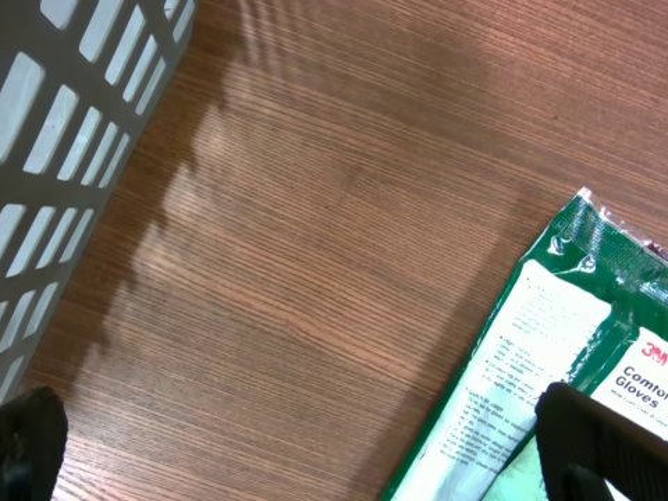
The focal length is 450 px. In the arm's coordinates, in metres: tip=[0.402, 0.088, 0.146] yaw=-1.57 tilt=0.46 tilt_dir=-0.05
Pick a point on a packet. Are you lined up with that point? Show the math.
Packet: at (608, 322)
Where the gripper would land: (293, 313)
Error right in the picture ≈ 0.172 m
Error up in the picture ≈ -0.002 m
Picture right, in the arm's axes = (cos(yaw), sin(yaw)) = (cos(-1.57), sin(-1.57)) = (0.001, -1.000)
Picture up, in the arm's axes = (-sin(yaw), cos(yaw)) = (1.000, 0.001)
Move = error right · picture right + error up · picture up = 0.172 · (0.001, -1.000) + (-0.002) · (1.000, 0.001) = (-0.002, -0.172) m
New position = tip + move = (0.402, 0.088) + (-0.002, -0.172) = (0.400, -0.084) m
Length of the move = √((-0.002)² + (-0.172)²) = 0.172 m
Lined up (within 0.02 m)? 0.172 ≥ 0.02, so no
